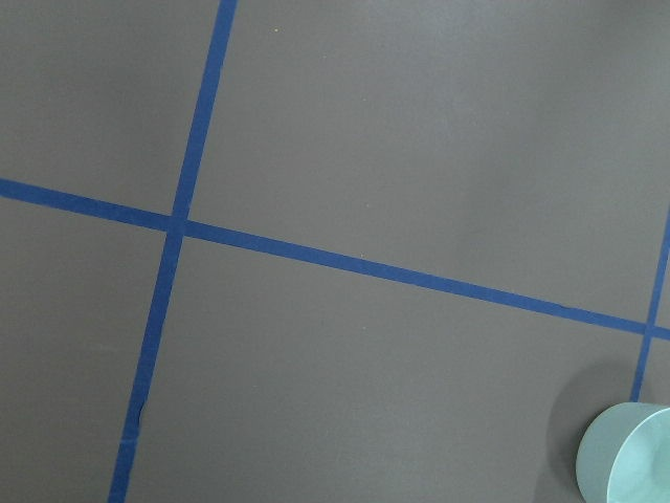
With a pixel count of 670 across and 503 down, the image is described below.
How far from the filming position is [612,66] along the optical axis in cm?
39.1

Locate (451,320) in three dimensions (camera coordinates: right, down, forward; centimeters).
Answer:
(8.7, 4.9, 36.1)

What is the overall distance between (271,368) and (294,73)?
0.637 feet

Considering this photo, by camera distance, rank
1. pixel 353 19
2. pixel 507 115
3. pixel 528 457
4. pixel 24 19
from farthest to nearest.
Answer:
pixel 528 457, pixel 507 115, pixel 353 19, pixel 24 19

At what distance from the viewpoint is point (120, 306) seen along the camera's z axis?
29.4 centimetres

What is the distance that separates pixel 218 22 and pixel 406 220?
178 mm

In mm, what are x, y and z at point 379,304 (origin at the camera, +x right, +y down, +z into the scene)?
(31, 36, 344)

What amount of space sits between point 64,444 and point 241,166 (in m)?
0.20

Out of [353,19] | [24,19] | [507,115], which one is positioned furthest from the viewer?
[507,115]

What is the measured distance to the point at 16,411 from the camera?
28.1 centimetres

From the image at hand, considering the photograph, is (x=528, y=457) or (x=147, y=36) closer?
(x=147, y=36)

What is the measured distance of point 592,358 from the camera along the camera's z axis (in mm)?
403

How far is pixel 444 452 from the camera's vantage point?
1.202ft

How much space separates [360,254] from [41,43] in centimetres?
22.8

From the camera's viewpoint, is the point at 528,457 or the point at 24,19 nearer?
the point at 24,19

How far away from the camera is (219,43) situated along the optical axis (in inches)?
11.89

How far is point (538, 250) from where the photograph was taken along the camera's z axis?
1.248 feet

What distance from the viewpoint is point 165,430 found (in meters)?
0.31

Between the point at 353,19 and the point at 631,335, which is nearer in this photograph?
the point at 353,19

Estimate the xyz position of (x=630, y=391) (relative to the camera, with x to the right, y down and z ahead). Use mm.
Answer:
(255, 119, 418)

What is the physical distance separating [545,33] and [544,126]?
0.07m

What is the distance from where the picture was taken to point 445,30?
346 millimetres

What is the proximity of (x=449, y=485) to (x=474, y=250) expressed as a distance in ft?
0.59
